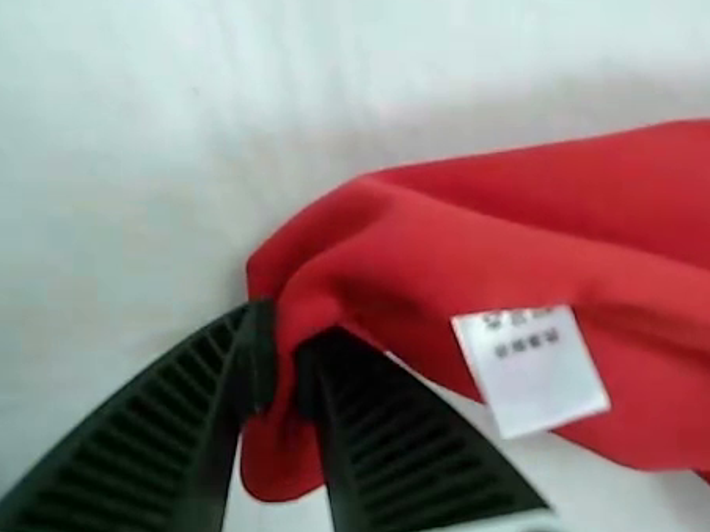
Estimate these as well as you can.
[request] How far off is point 98,105 from whoever took this picture in m? Answer in JSON.
[reply] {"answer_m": 0.133}
[request] Along the viewing direction, how far away is point 558,342 in m? Answer in JSON.
[reply] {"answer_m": 0.130}
[request] How far into the scene is point 192,501, counting from the camera in m? Answer in JSON.
[reply] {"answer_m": 0.090}
[request] Along the viewing direction, how far away is point 500,157 in m? Answer in JSON.
[reply] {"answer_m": 0.131}
[request] distance camera point 594,181
Give it in m. Answer in JSON.
[reply] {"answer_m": 0.128}
